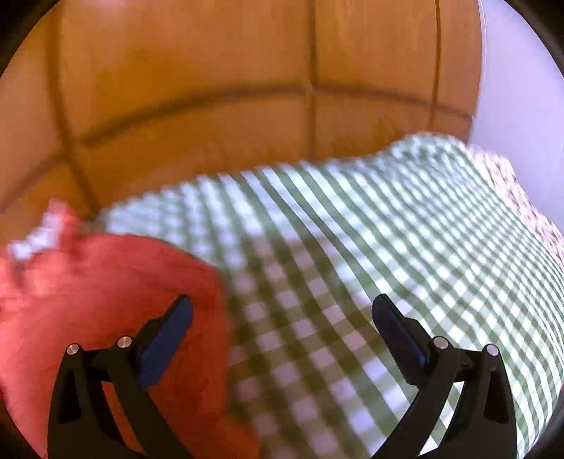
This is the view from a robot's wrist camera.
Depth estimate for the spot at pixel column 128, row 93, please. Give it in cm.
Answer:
It's 17.6 cm away.
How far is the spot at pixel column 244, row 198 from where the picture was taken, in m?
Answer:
I'd estimate 0.269 m.
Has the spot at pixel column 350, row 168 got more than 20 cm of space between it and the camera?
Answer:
yes
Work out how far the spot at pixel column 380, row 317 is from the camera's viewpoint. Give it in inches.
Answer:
Somewhere near 3.9 in.
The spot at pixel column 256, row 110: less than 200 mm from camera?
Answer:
no
